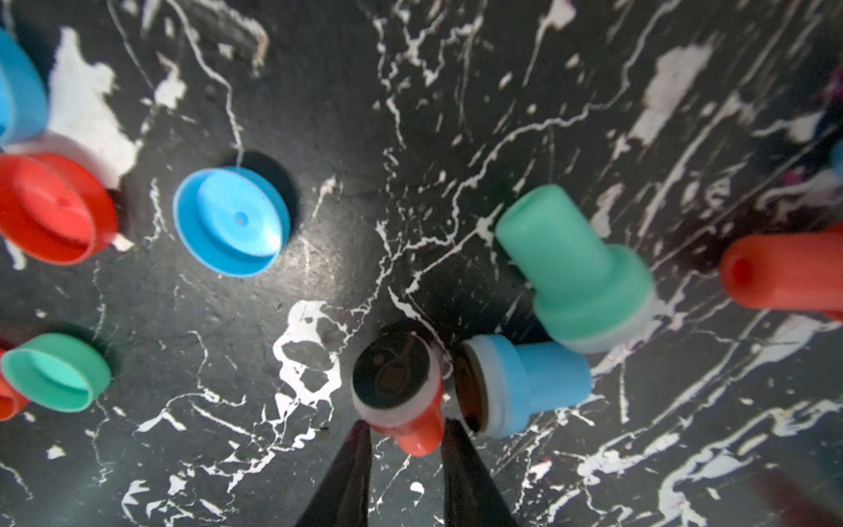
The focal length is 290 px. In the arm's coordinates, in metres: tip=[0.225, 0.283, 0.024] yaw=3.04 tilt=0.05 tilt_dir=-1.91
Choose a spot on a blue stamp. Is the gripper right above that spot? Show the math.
Blue stamp: at (525, 383)
Going straight down, the gripper lands at: (411, 435)
Offset right in the picture ≈ 0.030 m
Offset up in the picture ≈ 0.026 m
Picture right, in the arm's axes = (cos(yaw), sin(yaw)) = (cos(3.04), sin(3.04)) = (-0.995, 0.101)
Picture up, in the arm's axes = (-sin(yaw), cos(yaw)) = (-0.101, -0.995)
Move = offset right × picture right + offset up × picture up = 0.030 × (-0.995, 0.101) + 0.026 × (-0.101, -0.995) = (-0.032, -0.023) m
Target = tip + move = (0.225, 0.283) + (-0.032, -0.023) = (0.193, 0.260) m
Length of the move = √((-0.032)² + (-0.023)²) = 0.039 m
Lined up (within 0.02 m)? 0.039 ≥ 0.02, so no
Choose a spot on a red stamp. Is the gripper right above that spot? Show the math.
Red stamp: at (396, 396)
Going straight down, the gripper lands at: (411, 435)
Offset right in the picture ≈ -0.004 m
Offset up in the picture ≈ 0.025 m
Picture right, in the arm's axes = (cos(yaw), sin(yaw)) = (cos(3.04), sin(3.04)) = (-0.995, 0.101)
Picture up, in the arm's axes = (-sin(yaw), cos(yaw)) = (-0.101, -0.995)
Move = offset right × picture right + offset up × picture up = -0.004 × (-0.995, 0.101) + 0.025 × (-0.101, -0.995) = (0.001, -0.025) m
Target = tip + move = (0.225, 0.283) + (0.001, -0.025) = (0.226, 0.258) m
Length of the move = √(0.001² + (-0.025)²) = 0.025 m
Lined up (within 0.02 m)? 0.025 ≥ 0.02, so no
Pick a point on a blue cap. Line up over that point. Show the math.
Blue cap: at (233, 221)
Going straight down, the gripper lands at: (411, 435)
Offset right in the picture ≈ -0.048 m
Offset up in the picture ≈ 0.064 m
Picture right, in the arm's axes = (cos(yaw), sin(yaw)) = (cos(3.04), sin(3.04)) = (-0.995, 0.101)
Picture up, in the arm's axes = (-sin(yaw), cos(yaw)) = (-0.101, -0.995)
Move = offset right × picture right + offset up × picture up = -0.048 × (-0.995, 0.101) + 0.064 × (-0.101, -0.995) = (0.041, -0.069) m
Target = tip + move = (0.225, 0.283) + (0.041, -0.069) = (0.266, 0.214) m
Length of the move = √(0.041² + (-0.069)²) = 0.080 m
Lined up already (within 0.02 m)? 0.080 ≥ 0.02, so no
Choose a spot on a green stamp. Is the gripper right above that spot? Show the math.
Green stamp: at (574, 269)
Going straight down, the gripper lands at: (411, 435)
Offset right in the picture ≈ 0.037 m
Offset up in the picture ≈ 0.057 m
Picture right, in the arm's axes = (cos(yaw), sin(yaw)) = (cos(3.04), sin(3.04)) = (-0.995, 0.101)
Picture up, in the arm's axes = (-sin(yaw), cos(yaw)) = (-0.101, -0.995)
Move = offset right × picture right + offset up × picture up = 0.037 × (-0.995, 0.101) + 0.057 × (-0.101, -0.995) = (-0.043, -0.053) m
Target = tip + move = (0.225, 0.283) + (-0.043, -0.053) = (0.182, 0.230) m
Length of the move = √((-0.043)² + (-0.053)²) = 0.068 m
Lined up (within 0.02 m)? 0.068 ≥ 0.02, so no
